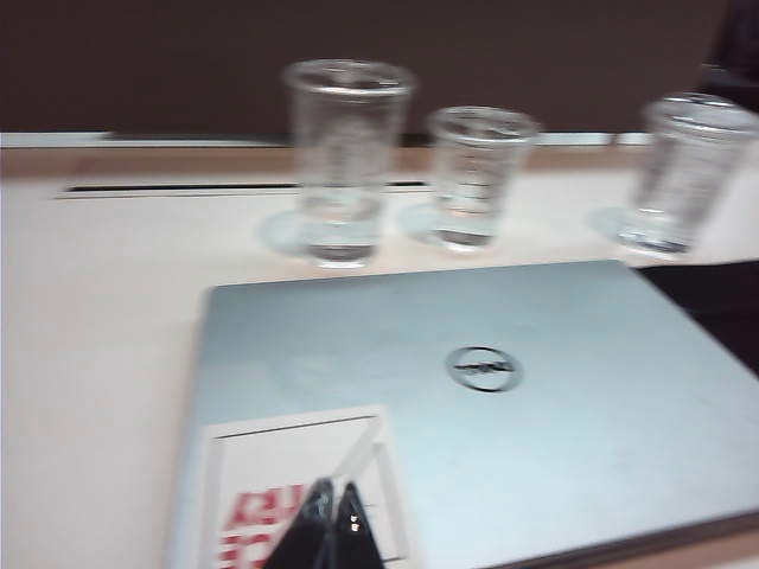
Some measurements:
### Still short of the laptop seen at x=575, y=426 after the jaws advance 70mm straight ahead? Write 1 for yes and 0 for no.
1

### What's the horizontal offset of the laptop seen at x=575, y=426 from the tool tip in this view? Answer in a sentence.
The side-to-side move that centers the gripper on the laptop seen at x=575, y=426 is 105mm to the right.

